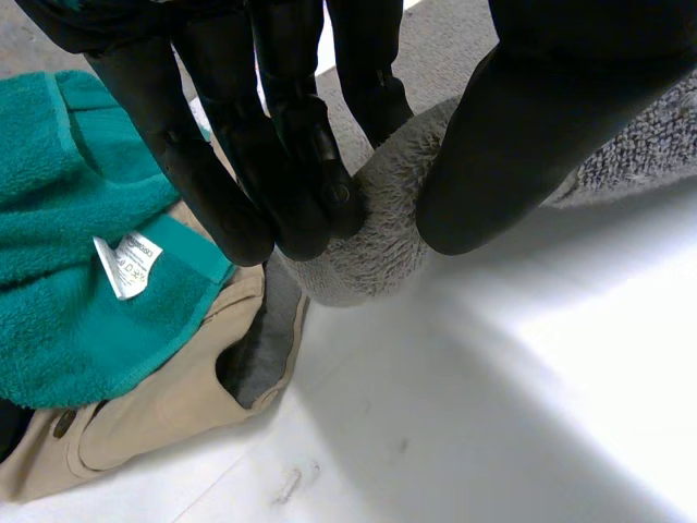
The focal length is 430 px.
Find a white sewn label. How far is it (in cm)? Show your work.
Pixel: (126, 263)
Endpoints: (106, 270), (159, 248)
Span in the image = √((159 - 106)² + (270 - 248)²) = 57 px
Physical span ≈ 3.4 cm
Depth = focal length · physical span / span in the image = 430 · 3.4 / 57 = 25.6 cm
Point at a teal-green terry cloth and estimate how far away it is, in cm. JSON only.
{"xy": [54, 274], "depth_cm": 26.2}
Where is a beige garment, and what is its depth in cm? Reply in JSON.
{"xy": [164, 404], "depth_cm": 19.2}
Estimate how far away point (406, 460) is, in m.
0.169
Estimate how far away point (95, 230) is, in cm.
26.3
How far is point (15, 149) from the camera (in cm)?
27.3
